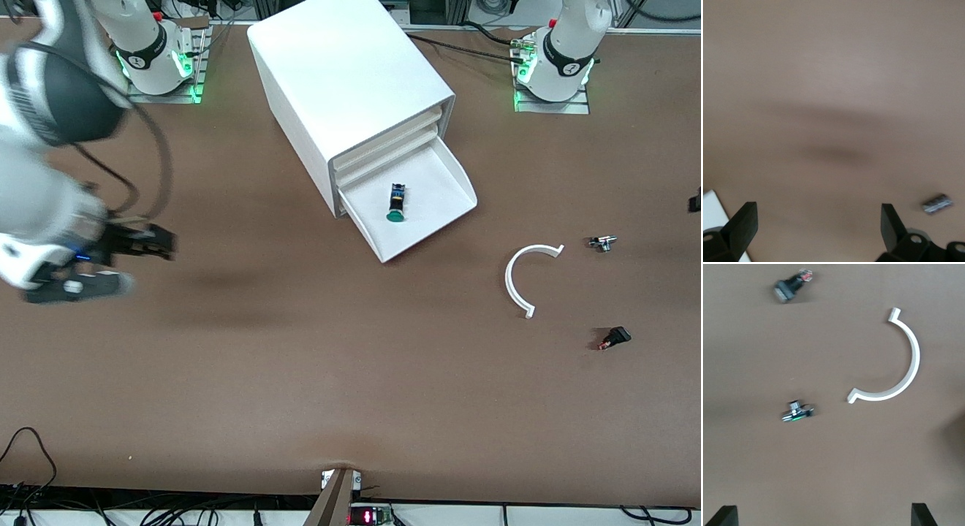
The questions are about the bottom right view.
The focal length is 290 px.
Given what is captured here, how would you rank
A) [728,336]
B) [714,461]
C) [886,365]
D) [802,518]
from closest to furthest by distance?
1. [728,336]
2. [886,365]
3. [714,461]
4. [802,518]

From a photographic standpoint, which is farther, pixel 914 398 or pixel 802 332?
pixel 914 398

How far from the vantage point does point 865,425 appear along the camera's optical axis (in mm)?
602

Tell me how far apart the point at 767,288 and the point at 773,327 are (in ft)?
0.213

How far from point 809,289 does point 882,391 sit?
23.5cm

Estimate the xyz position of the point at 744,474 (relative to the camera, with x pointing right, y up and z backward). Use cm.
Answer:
(-18.7, -16.7, -61.9)

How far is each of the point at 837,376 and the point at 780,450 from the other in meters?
0.194

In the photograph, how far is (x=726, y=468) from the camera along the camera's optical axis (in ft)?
2.006

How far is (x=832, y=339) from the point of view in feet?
1.778

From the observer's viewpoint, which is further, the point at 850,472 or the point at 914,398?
the point at 850,472

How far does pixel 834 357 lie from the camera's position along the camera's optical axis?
0.554m

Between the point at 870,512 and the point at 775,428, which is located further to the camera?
the point at 870,512

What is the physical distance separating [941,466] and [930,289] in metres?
0.378

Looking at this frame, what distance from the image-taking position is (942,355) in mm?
567

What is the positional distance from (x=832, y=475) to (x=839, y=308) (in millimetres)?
348

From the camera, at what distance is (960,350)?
0.566m

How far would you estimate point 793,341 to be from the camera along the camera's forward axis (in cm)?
53.9

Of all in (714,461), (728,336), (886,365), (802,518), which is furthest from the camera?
(802,518)

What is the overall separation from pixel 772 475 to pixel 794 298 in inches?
14.22

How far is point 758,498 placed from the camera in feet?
2.102

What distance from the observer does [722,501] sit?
637mm

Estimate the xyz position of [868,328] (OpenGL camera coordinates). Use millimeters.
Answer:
(64, 122, -540)

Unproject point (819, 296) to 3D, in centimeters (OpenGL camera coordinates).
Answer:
(-2.5, 17.2, -51.7)
